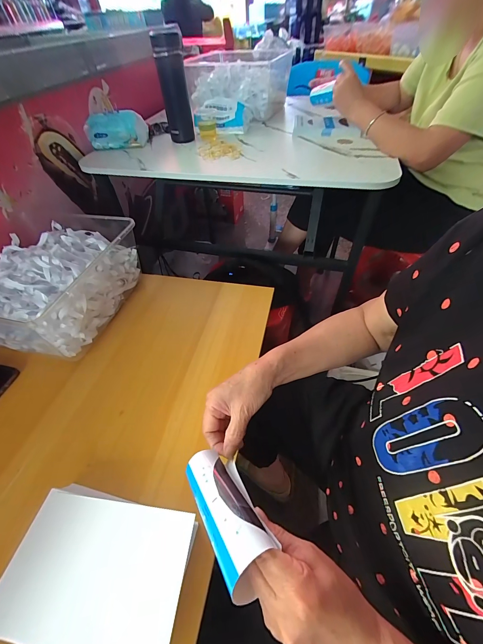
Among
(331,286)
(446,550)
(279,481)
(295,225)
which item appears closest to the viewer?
(446,550)

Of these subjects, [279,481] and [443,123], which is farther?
[279,481]

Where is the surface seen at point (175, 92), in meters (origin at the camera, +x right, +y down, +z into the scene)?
(-0.155, -0.537, 0.626)

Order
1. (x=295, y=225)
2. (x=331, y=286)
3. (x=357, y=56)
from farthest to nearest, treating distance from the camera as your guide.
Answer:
(x=357, y=56)
(x=331, y=286)
(x=295, y=225)

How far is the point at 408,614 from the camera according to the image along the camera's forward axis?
257 millimetres

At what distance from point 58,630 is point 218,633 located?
0.703ft

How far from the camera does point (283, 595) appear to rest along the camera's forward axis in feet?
0.642

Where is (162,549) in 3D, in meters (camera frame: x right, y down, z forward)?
(-0.086, 0.248, 0.292)

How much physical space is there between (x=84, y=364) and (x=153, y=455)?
0.214 metres

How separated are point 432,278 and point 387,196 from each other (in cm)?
55.9

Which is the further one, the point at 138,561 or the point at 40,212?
the point at 40,212

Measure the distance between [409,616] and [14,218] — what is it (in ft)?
2.961

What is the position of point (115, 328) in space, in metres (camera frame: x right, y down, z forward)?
(-0.259, 0.013, 0.548)

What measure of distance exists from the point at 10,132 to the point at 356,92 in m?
0.908

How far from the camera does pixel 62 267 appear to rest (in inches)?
19.40

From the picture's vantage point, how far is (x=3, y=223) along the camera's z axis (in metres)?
0.574

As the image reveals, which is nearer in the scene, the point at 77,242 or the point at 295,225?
the point at 77,242

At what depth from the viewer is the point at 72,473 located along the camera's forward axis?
38.6 cm

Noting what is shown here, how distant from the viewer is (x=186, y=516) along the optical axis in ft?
0.994

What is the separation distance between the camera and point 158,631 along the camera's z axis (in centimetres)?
24.9

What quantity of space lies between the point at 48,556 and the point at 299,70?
1.736 m

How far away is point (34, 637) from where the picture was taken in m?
0.258

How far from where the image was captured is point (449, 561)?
7.65 inches
